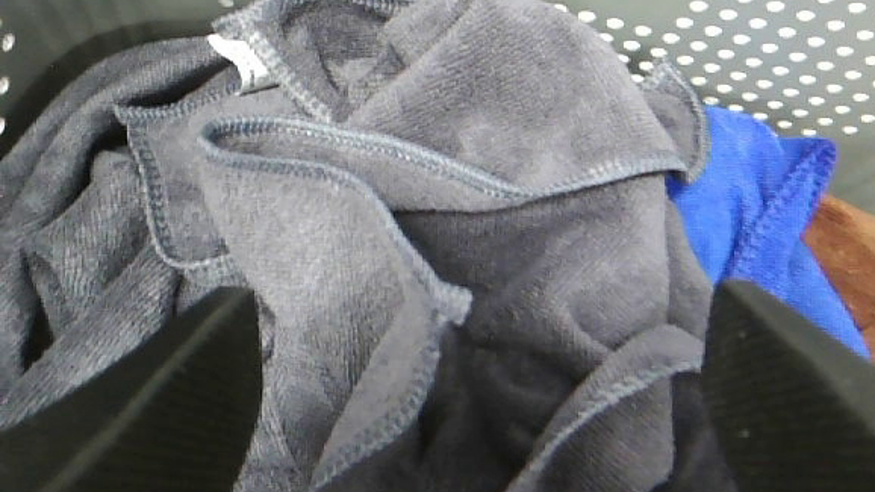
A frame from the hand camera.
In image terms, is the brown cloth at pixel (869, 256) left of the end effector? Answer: No
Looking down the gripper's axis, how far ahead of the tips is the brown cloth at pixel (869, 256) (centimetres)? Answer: 13.1
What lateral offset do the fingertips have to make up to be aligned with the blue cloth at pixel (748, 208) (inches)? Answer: 3.5 to the right
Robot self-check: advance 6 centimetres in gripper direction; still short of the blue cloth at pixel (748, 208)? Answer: Yes
